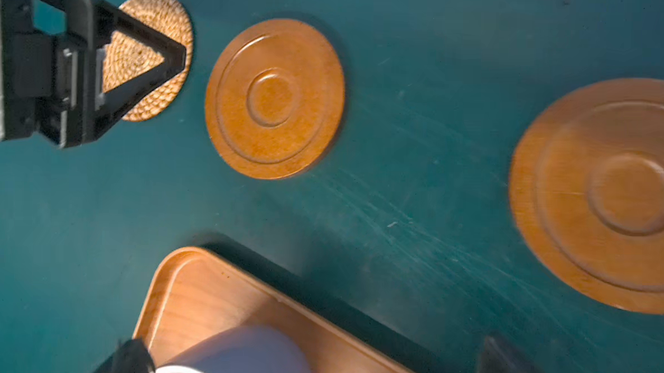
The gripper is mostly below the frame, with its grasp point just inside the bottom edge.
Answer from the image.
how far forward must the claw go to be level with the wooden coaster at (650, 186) About 9.8 centimetres.
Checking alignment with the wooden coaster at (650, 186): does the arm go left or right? Pretty sure it's right.
